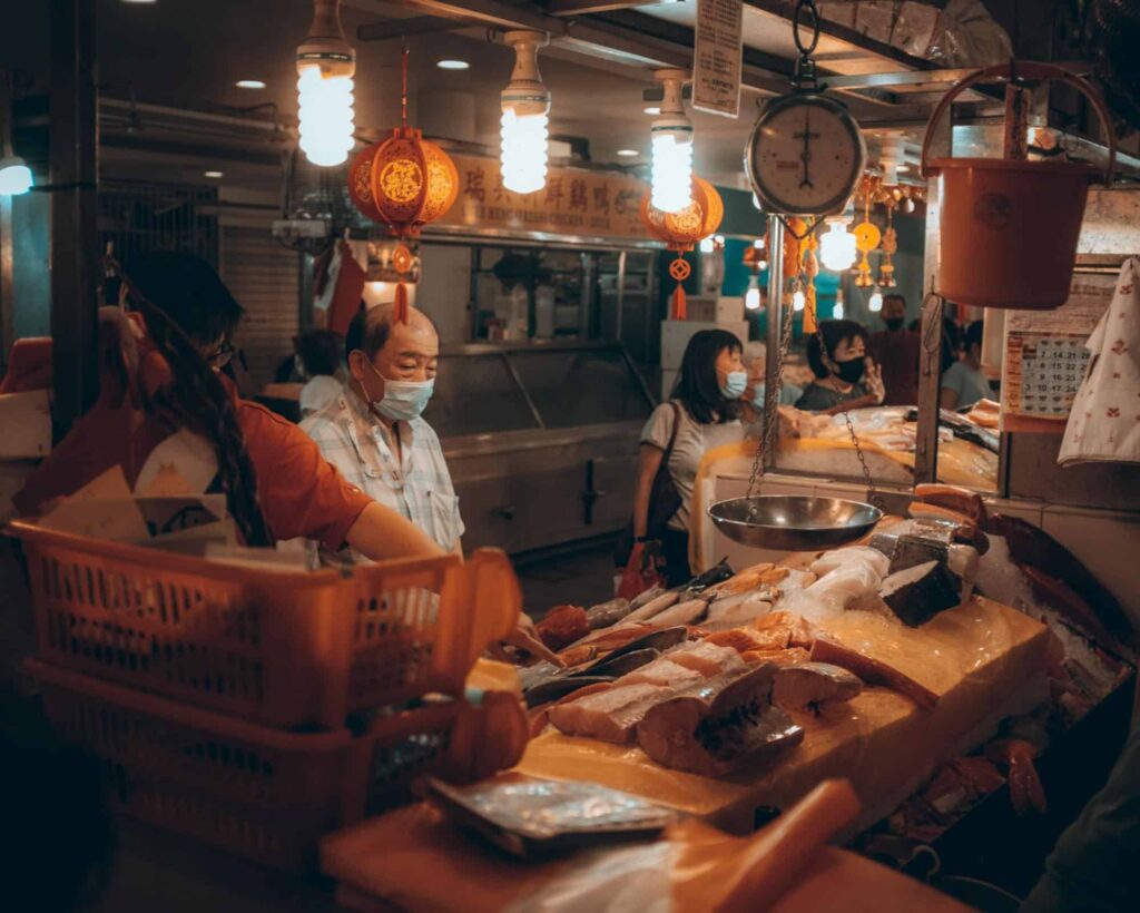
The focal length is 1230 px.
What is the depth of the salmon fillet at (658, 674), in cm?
323.0
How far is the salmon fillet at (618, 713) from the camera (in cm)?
304.1
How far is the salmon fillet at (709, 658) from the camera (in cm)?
337.9
